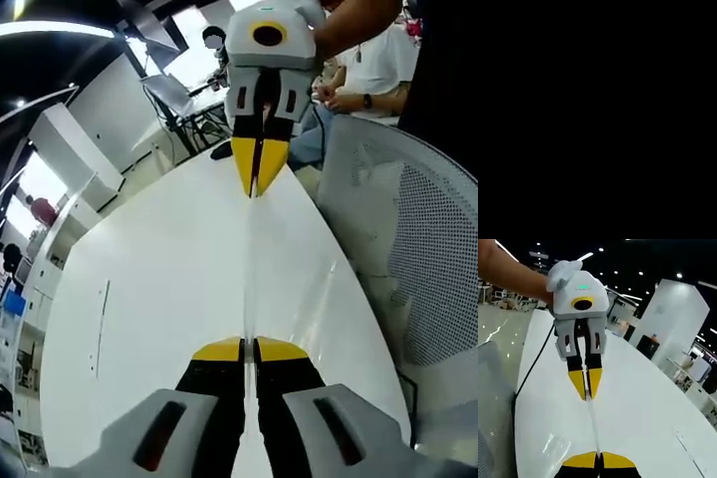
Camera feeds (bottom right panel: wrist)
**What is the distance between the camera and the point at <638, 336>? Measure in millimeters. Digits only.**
2886

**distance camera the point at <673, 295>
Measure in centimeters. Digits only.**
234.7

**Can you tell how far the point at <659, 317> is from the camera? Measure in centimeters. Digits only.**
255.3

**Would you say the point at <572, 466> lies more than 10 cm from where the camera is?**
nope

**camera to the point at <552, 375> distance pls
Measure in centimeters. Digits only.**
48.0

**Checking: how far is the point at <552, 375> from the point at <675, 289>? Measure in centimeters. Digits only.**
292.6

